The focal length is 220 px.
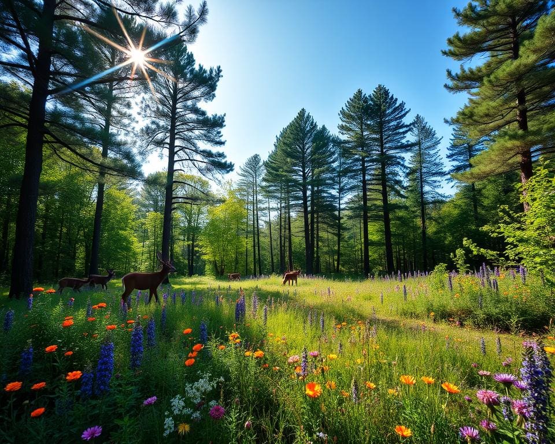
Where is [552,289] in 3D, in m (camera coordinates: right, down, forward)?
(6.19, 1.53, 5.00)

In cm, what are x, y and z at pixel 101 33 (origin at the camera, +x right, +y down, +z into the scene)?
(-571, -612, 721)

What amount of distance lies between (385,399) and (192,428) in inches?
61.6

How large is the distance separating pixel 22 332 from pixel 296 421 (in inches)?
129

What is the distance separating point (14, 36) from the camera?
6508mm

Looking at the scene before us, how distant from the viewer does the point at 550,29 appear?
6898 millimetres

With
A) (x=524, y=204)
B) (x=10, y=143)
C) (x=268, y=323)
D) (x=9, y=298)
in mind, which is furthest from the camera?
(x=10, y=143)

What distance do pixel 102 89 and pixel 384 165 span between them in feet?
63.4

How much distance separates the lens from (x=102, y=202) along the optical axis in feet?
46.8

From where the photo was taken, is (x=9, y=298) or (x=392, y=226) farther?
(x=392, y=226)

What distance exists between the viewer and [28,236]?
265 inches

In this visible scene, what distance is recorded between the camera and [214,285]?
534 inches

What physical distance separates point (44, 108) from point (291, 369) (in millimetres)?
10585

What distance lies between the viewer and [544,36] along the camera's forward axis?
7.12 metres

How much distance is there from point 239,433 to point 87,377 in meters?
1.21

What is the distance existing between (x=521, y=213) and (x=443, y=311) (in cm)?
322

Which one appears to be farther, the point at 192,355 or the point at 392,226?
the point at 392,226

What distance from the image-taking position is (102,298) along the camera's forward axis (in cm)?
687

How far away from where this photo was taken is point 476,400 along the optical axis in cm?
209

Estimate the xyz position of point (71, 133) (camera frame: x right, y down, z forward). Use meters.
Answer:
(-7.34, -3.15, 7.95)

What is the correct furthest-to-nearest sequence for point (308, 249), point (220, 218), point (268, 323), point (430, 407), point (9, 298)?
point (220, 218) > point (308, 249) > point (9, 298) > point (268, 323) > point (430, 407)

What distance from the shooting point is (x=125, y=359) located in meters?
2.54
